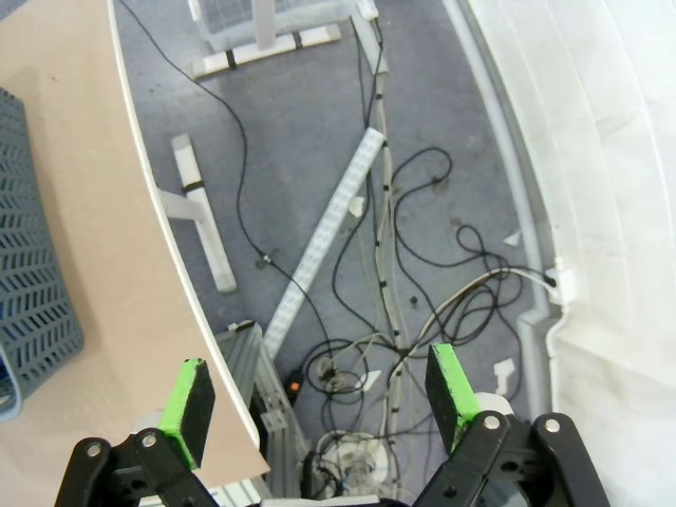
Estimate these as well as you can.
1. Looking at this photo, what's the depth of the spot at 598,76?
~770 mm
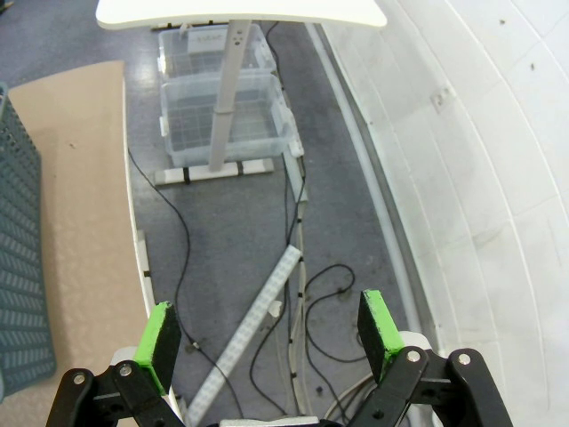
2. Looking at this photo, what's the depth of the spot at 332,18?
~535 mm
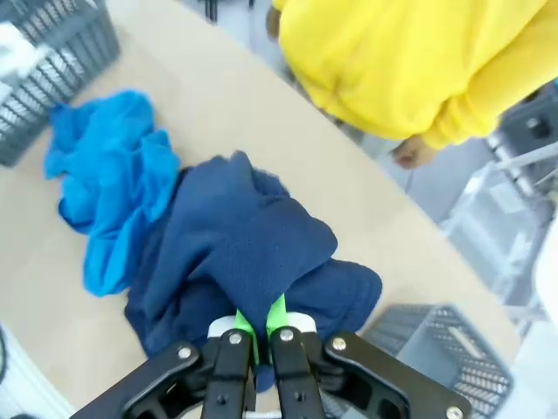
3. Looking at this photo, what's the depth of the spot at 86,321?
~374 mm
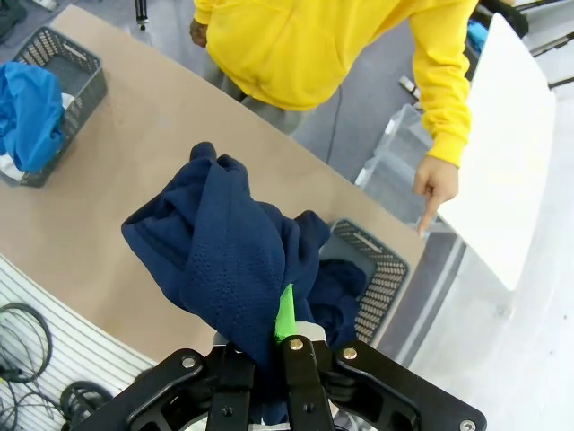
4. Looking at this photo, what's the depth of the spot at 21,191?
~557 mm
